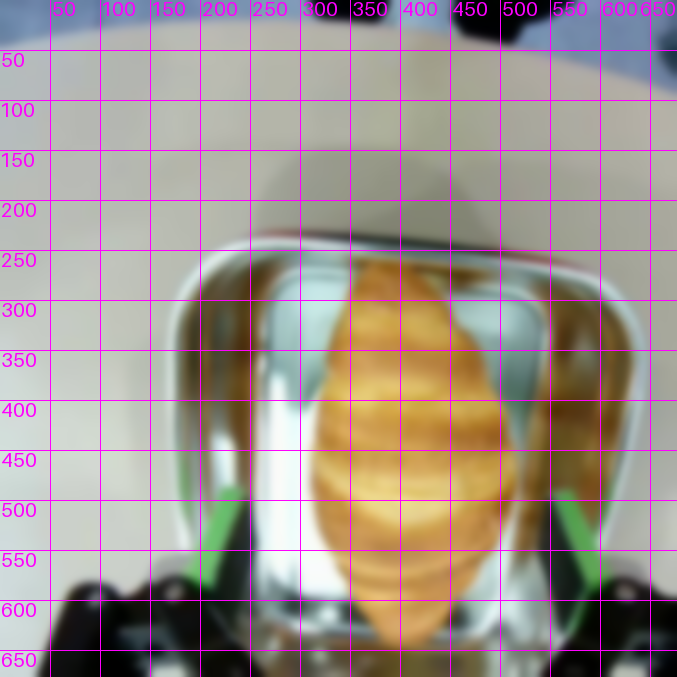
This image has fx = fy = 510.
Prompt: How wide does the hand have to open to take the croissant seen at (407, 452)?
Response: ~6.3cm

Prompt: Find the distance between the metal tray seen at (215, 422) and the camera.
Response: ~15.6cm

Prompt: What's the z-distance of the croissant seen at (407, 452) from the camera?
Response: ~13.8cm

